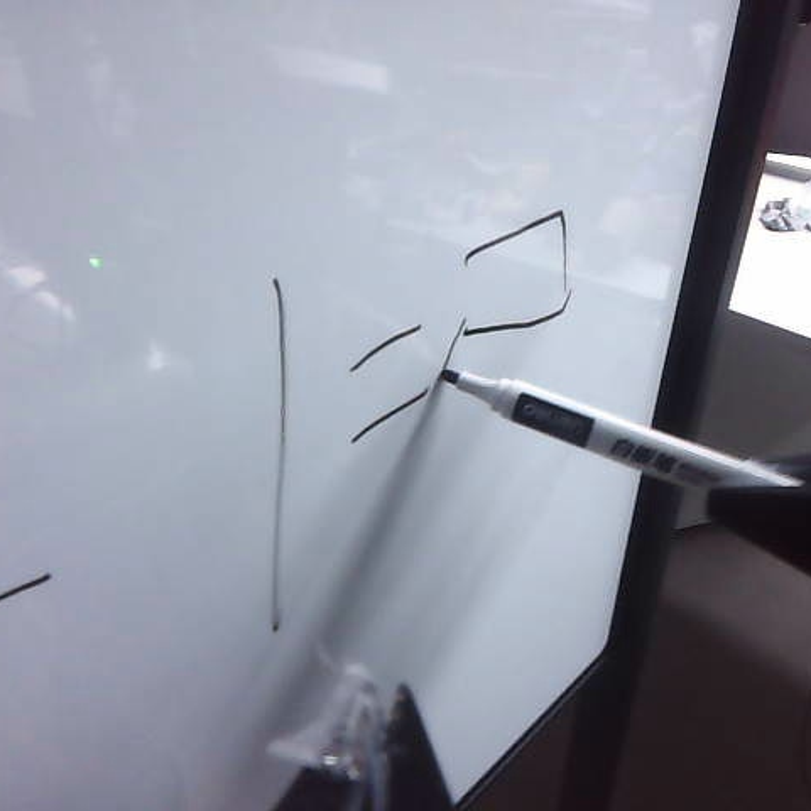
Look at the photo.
**What is the whiteboard at pixel (195, 220)'s position relative to the fingertips, in the tool frame?**
left by 55 millimetres; up by 28 millimetres; forward by 120 millimetres

